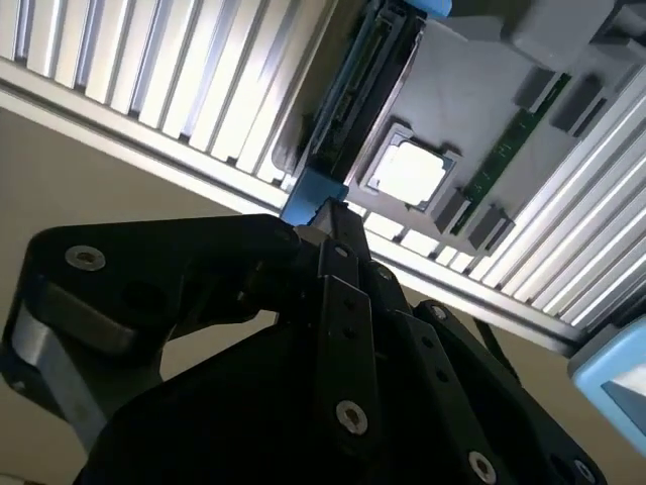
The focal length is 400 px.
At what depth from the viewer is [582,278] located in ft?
1.26

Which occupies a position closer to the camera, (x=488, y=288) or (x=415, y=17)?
(x=415, y=17)

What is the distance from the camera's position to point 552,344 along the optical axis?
1.408 feet

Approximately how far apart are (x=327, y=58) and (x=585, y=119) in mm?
188

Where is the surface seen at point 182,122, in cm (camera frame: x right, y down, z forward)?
(-11.0, -9.3, 31.5)

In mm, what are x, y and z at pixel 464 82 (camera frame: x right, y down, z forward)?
(104, -114, 287)

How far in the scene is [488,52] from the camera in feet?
0.91

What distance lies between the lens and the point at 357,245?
138mm

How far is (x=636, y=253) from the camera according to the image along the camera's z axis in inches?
14.50

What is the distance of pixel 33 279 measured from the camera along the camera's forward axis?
66 mm

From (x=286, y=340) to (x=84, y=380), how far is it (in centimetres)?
3.8

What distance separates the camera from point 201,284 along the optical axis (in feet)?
0.32

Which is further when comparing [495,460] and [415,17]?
[415,17]

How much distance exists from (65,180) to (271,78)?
8.11 inches

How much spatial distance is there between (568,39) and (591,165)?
8.61 inches

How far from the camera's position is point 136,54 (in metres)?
0.29

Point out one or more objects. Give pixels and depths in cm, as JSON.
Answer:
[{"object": "disk", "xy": [308, 196], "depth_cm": 16.9}]

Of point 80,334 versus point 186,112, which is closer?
point 80,334
